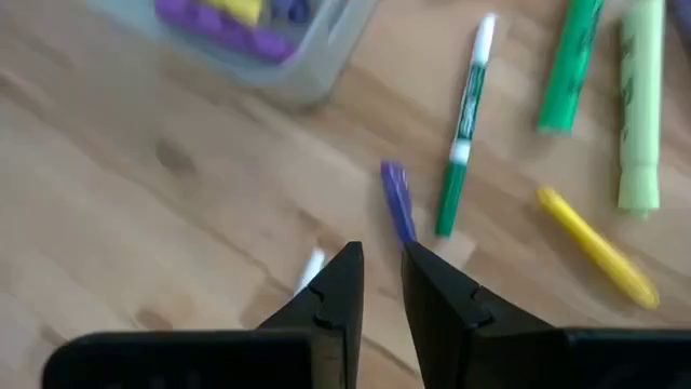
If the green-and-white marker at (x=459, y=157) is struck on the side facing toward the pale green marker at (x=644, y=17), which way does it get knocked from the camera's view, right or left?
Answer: left
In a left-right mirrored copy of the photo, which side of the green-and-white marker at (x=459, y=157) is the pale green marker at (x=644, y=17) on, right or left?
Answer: left
